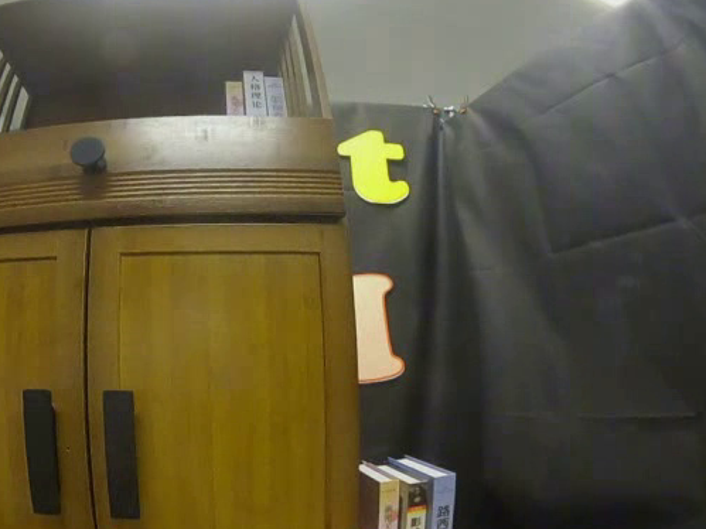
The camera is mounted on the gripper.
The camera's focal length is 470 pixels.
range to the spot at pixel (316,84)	23 in.
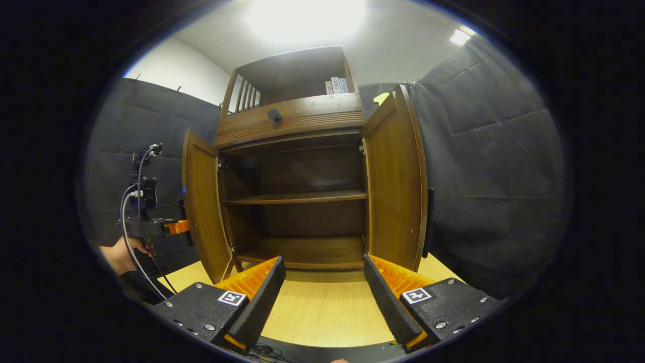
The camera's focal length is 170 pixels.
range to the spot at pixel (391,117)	10 in.
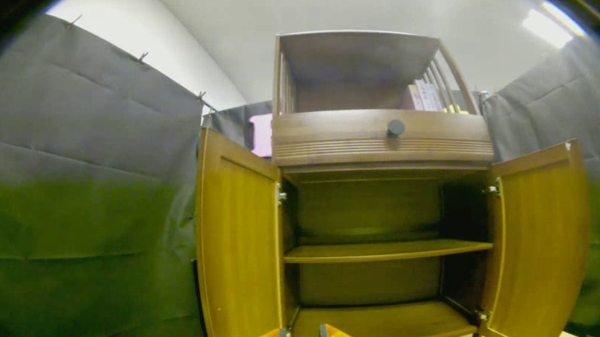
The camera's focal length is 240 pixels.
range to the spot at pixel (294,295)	28 in.
